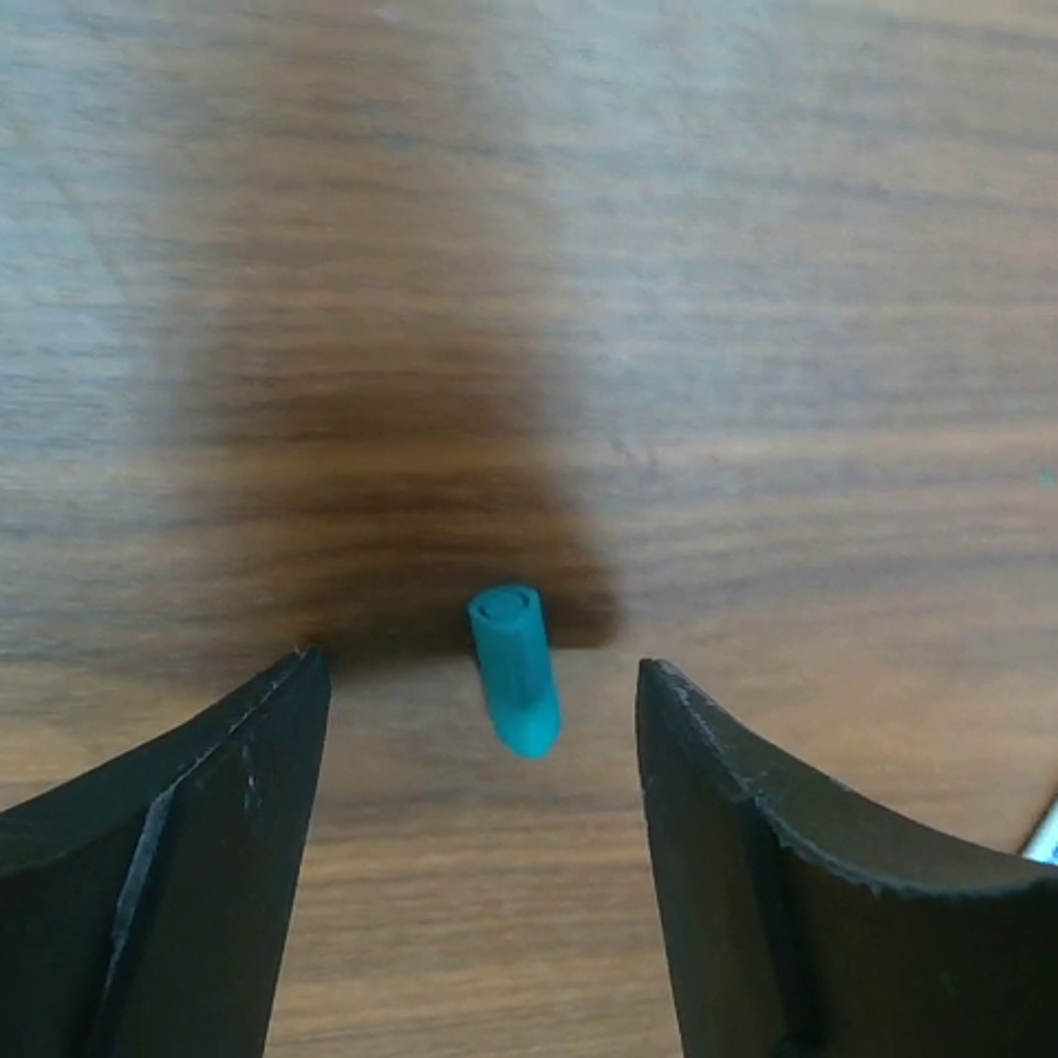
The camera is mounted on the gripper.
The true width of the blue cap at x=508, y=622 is 1.2 cm.
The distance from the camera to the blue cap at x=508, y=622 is 14.5 cm.
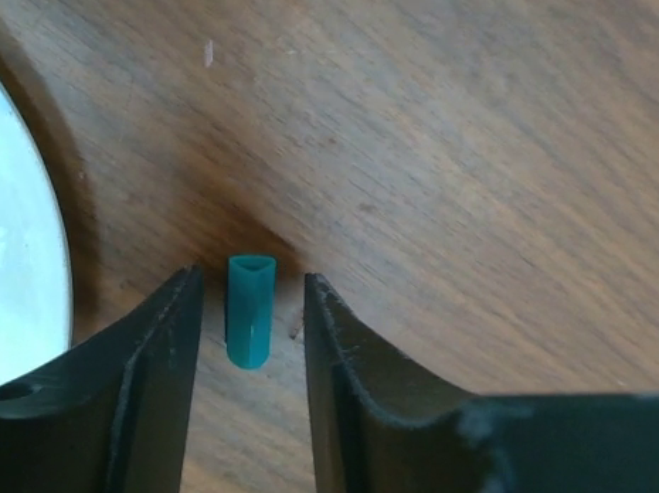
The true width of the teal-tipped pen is 1.3 cm.
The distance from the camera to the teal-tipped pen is 14.7 cm.
